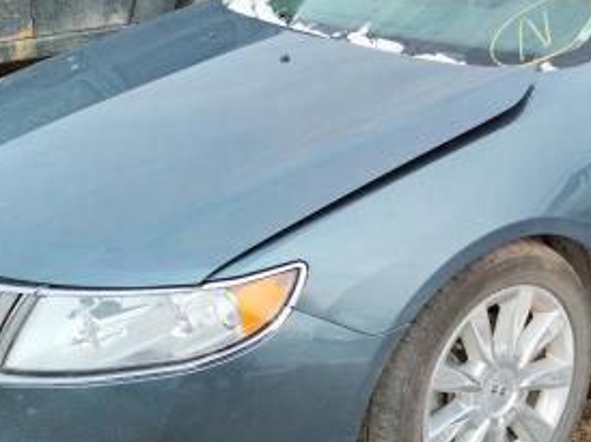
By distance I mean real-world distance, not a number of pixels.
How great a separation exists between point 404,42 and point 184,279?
1098mm

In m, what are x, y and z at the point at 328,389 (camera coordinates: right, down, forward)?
(0.07, 0.35, 2.12)

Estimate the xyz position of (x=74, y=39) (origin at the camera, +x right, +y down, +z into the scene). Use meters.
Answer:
(-1.14, -0.96, 5.48)

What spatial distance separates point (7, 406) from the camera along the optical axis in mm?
2148

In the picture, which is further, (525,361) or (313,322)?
(525,361)

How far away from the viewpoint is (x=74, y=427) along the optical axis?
6.86 ft

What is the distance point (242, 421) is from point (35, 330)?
0.45 metres

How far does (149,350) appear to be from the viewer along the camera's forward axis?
2068 millimetres

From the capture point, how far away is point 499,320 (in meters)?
2.39

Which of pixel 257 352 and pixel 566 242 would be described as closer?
pixel 257 352

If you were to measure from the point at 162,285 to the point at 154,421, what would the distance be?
0.27m

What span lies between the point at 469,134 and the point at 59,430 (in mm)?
1089

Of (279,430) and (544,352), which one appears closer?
(279,430)

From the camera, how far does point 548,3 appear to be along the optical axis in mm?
2686

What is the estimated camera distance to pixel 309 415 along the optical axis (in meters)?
2.13

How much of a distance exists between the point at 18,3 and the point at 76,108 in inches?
108

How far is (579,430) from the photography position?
2.87 m

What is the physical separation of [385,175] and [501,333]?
1.69 feet

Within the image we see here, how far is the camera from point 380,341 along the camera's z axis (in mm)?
2129

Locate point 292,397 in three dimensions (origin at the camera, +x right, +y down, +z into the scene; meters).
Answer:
(0.00, 0.36, 2.10)

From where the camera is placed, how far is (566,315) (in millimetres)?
2496
